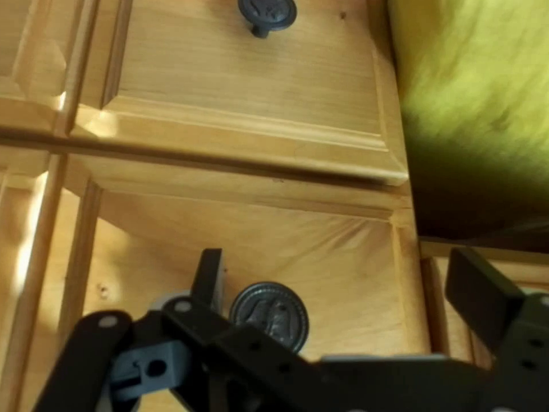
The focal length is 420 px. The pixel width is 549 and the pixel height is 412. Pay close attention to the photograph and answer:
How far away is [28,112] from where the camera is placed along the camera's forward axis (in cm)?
18.6

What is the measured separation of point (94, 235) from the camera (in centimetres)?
17.0

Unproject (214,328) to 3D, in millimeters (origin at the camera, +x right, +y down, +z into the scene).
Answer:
(-15, 30, 102)

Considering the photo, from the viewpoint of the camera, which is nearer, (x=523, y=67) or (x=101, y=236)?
(x=101, y=236)

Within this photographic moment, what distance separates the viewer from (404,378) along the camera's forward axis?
0.295 ft

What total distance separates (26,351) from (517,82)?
0.877 feet

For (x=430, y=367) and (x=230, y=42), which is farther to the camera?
(x=230, y=42)

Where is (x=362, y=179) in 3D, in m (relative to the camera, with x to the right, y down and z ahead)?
(0.048, -0.014, 0.229)

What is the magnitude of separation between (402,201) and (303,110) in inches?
2.81

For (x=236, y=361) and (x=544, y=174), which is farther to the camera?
(x=544, y=174)

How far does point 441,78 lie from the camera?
0.793ft

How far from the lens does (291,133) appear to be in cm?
21.7

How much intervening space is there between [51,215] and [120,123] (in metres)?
0.053

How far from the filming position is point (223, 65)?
217mm

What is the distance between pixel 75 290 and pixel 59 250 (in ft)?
0.061

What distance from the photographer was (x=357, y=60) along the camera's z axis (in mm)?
244

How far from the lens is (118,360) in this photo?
9.6 centimetres
